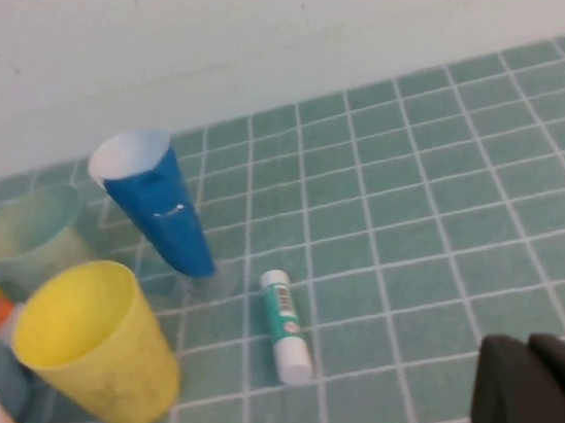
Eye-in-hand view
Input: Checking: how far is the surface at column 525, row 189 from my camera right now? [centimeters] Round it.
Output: The surface at column 525, row 189 sits about 46 centimeters away.
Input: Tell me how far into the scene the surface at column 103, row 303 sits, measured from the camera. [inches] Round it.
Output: Roughly 16 inches.
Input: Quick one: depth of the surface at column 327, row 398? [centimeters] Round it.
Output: Maybe 37 centimeters.
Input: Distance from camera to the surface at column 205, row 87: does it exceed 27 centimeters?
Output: yes
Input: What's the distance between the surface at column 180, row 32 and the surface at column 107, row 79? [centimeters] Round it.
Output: Best guess: 9 centimeters.
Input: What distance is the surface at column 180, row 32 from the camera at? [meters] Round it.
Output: That's 0.60 meters.
